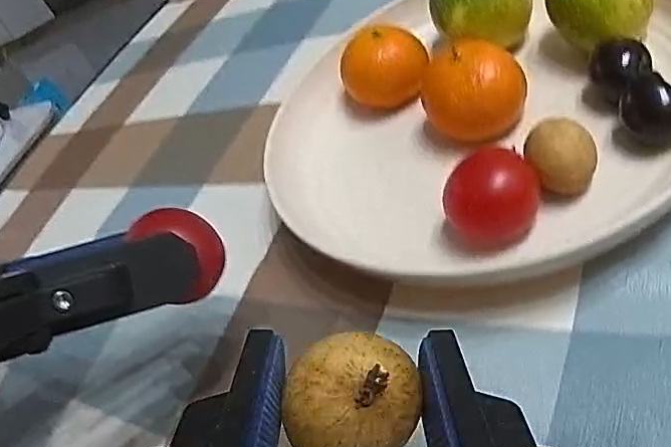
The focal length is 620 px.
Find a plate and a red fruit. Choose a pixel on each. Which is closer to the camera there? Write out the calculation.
Plate: at (356, 181), depth ≈ 27.3 cm
Red fruit: at (489, 195), depth ≈ 20.1 cm
Depths: 20.1 < 27.3
Closer: red fruit
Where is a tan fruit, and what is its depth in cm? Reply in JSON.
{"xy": [350, 404], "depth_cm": 11.7}
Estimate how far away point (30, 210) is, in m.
0.425
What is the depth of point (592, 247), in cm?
18.0
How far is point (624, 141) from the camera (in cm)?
22.6
